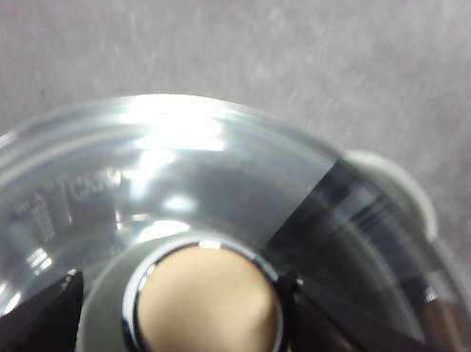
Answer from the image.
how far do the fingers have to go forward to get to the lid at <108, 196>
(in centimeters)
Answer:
9.6 centimetres
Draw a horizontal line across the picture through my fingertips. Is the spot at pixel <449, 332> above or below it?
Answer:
below
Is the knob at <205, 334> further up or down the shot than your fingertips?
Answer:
down
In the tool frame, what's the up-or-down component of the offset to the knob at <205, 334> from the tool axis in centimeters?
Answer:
0.3 centimetres down
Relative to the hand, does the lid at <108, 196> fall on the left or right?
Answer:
left
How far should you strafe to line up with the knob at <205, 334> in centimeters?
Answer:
0.6 centimetres to the right
